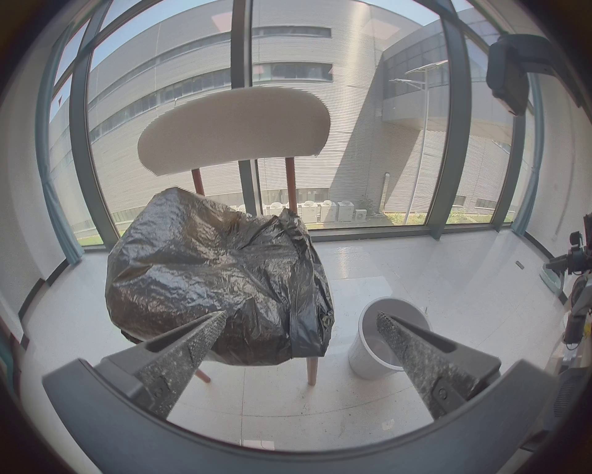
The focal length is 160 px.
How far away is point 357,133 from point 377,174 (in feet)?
0.938

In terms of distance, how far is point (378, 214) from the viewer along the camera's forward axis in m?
1.057

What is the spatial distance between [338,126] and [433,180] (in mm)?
864

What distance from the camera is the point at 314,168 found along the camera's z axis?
847 millimetres

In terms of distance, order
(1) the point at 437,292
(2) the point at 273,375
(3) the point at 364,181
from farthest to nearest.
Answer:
(3) the point at 364,181 → (1) the point at 437,292 → (2) the point at 273,375

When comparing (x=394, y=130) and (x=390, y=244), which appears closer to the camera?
(x=394, y=130)

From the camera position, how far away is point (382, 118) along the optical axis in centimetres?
71.3

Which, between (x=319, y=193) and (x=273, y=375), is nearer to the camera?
(x=273, y=375)

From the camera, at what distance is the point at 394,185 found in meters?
0.946

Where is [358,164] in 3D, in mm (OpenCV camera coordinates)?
(364, -430, 853)

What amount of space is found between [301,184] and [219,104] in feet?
2.264

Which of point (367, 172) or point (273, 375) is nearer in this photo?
point (273, 375)

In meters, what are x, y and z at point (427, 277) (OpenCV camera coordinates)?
(0.761, 0.230, 0.752)

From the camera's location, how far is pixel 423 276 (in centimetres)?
75.9

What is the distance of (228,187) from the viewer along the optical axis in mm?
805

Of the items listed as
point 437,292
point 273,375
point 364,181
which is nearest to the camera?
point 273,375

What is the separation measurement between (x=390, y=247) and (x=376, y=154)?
0.608 metres

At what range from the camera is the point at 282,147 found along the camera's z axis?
0.327 meters

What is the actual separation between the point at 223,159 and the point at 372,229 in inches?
41.88

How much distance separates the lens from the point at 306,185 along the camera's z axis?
0.898 metres

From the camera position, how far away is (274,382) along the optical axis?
0.413 m

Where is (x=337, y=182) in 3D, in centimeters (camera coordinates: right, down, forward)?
(24.4, -32.9, 90.4)

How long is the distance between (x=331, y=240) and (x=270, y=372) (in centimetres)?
83.7
